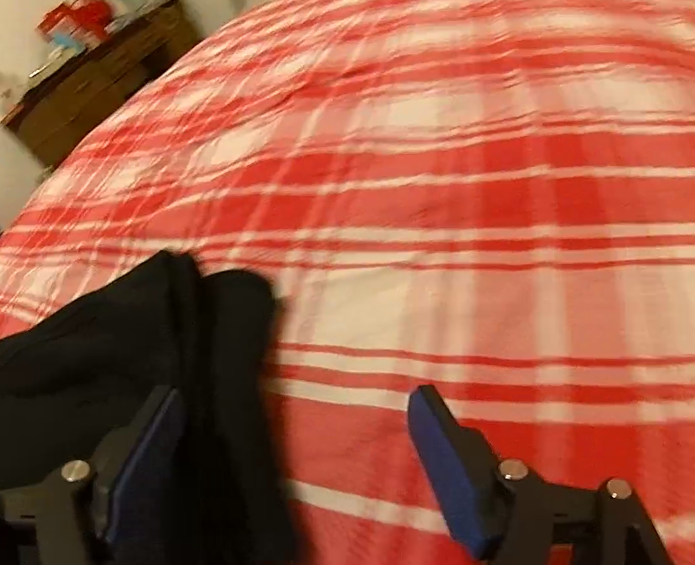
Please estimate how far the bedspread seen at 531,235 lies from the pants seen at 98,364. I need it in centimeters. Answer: approximately 19.4 cm
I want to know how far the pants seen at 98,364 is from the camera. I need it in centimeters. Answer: approximately 14.4 cm
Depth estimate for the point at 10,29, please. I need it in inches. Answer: approximately 48.7 in
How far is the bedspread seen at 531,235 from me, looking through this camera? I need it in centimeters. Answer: approximately 15.6 cm
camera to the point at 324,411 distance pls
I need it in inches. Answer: approximately 5.5 in
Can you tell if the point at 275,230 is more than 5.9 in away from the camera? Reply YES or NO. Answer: YES
